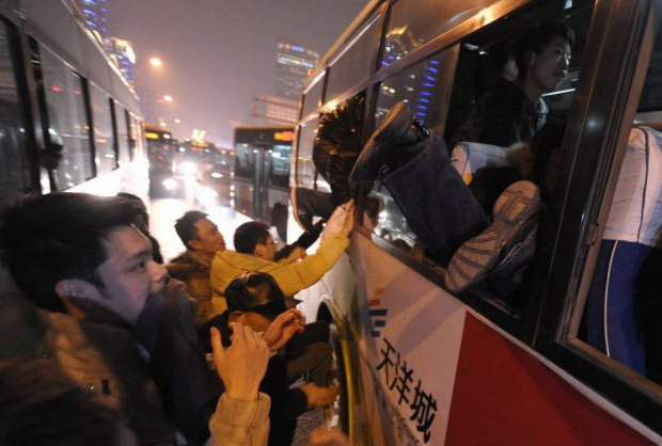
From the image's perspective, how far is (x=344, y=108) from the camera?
103 inches

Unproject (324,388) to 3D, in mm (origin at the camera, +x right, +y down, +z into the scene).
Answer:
(-45, 1086, 2248)

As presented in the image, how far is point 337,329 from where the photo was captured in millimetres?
2570

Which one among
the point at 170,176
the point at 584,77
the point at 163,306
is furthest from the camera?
the point at 170,176

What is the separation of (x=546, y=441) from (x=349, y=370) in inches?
61.4

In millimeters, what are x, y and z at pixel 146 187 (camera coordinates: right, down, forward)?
(-5847, -1136, 10906)

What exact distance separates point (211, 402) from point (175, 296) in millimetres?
465

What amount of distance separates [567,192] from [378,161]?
554mm

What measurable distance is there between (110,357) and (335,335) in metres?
1.70

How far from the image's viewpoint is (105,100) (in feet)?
15.7

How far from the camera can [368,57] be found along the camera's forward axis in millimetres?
2318

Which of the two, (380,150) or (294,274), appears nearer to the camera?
(380,150)

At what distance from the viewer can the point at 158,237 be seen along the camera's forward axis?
7809 millimetres

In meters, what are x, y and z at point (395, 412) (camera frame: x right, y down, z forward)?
(0.30, 0.89, 1.62)

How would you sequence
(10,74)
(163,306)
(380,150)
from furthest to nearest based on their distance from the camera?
(10,74)
(163,306)
(380,150)

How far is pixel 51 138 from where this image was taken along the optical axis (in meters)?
2.47

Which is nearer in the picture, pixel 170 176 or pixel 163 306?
pixel 163 306

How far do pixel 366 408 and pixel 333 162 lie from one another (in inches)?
64.9

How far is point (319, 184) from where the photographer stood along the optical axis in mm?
3631

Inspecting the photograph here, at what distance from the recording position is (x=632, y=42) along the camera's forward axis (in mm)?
719

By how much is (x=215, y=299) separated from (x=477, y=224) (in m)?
1.81

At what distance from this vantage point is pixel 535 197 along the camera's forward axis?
3.02ft

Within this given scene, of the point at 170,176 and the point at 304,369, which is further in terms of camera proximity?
the point at 170,176
